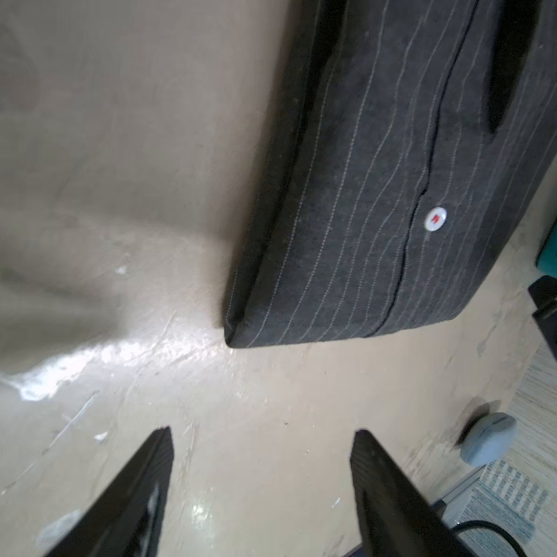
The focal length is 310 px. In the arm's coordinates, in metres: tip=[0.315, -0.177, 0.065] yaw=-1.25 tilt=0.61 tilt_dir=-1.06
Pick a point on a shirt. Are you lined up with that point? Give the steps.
Shirt: at (389, 193)
Spot straight below the gripper: (189, 357)
Gap right in the picture ≈ 0.074 m
Gap up in the picture ≈ 0.064 m
Picture right, in the arm's axes = (cos(yaw), sin(yaw)) = (cos(-1.25), sin(-1.25)) = (0.315, -0.949)
Picture up, in the arm's axes = (-sin(yaw), cos(yaw)) = (0.949, 0.315)
Move = gap right × picture right + gap up × picture up = 0.074 × (0.315, -0.949) + 0.064 × (0.949, 0.315) = (0.084, -0.050) m
Target = tip + move = (0.315, -0.177) + (0.084, -0.050) = (0.399, -0.227) m
Distance to move = √(0.084² + (-0.050)²) = 0.098 m
Lined up (within 0.02 m)? 0.098 ≥ 0.02, so no
